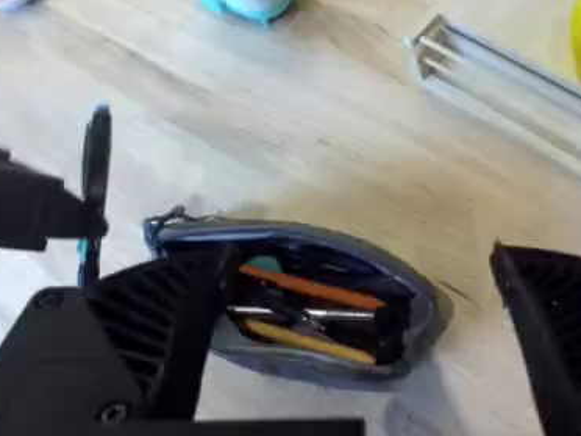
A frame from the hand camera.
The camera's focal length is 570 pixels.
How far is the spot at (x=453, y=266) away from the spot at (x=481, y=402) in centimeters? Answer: 10.1 cm
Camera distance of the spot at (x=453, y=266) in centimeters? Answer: 43.0 cm
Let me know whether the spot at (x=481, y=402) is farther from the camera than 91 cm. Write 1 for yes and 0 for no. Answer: 0
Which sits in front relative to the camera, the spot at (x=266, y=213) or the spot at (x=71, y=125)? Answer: the spot at (x=266, y=213)
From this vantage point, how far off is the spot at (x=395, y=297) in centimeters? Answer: 40.1 cm
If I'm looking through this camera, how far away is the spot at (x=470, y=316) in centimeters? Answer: 41.2 cm
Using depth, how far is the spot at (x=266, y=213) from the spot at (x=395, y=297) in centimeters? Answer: 15.5 cm
